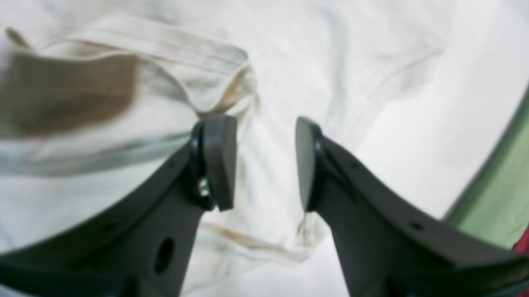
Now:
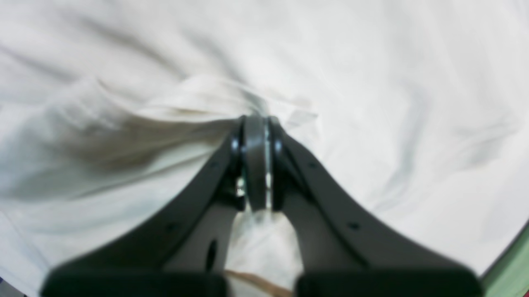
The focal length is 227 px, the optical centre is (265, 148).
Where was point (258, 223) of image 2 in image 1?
hidden
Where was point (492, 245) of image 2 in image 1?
[443, 170]
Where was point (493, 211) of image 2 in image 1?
[435, 135]
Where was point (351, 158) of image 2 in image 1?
[285, 88]
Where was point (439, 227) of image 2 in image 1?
[387, 155]
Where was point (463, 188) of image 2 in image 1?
[401, 114]
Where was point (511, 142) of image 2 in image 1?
[434, 64]
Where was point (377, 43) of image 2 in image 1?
out of view
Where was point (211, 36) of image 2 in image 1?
out of view
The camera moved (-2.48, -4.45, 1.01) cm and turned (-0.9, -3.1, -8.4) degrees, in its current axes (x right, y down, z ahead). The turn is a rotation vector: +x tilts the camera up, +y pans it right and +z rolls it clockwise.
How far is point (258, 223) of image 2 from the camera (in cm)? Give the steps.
Same point in image 1: hidden, so can't triangulate
Estimated depth ≈ 14.0 cm
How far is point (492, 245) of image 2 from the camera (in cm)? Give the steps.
Same point in image 1: (443, 170)
Lens distortion: too large to triangulate
Estimated depth ≈ 20.4 cm
